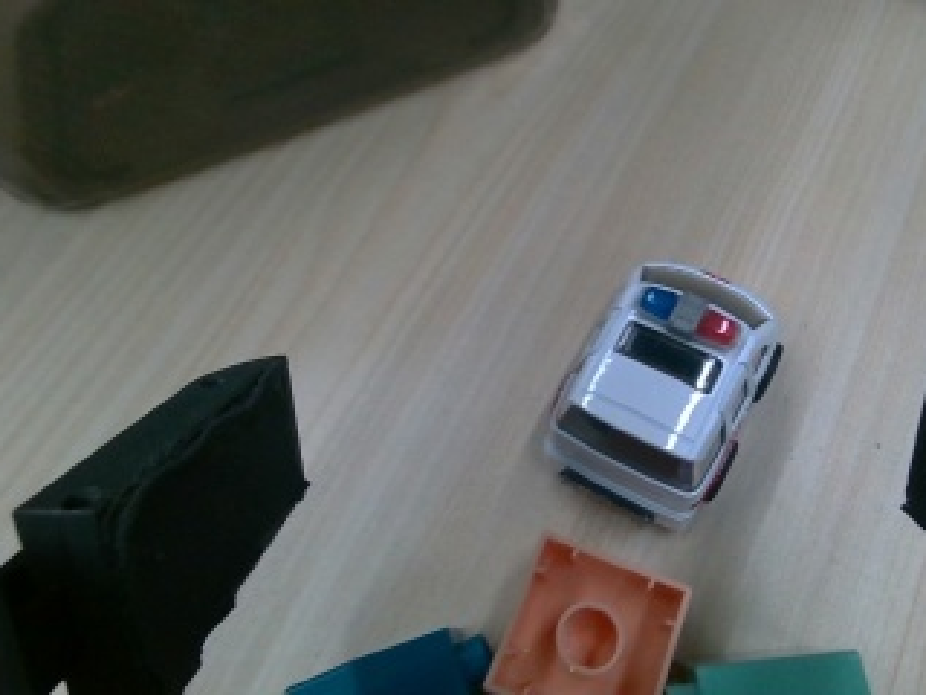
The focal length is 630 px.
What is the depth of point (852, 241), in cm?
18.5
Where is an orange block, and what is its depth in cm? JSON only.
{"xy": [591, 629], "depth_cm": 12.6}
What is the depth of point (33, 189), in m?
0.21
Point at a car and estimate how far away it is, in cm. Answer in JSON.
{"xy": [667, 389], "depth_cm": 13.2}
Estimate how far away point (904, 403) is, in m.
0.16
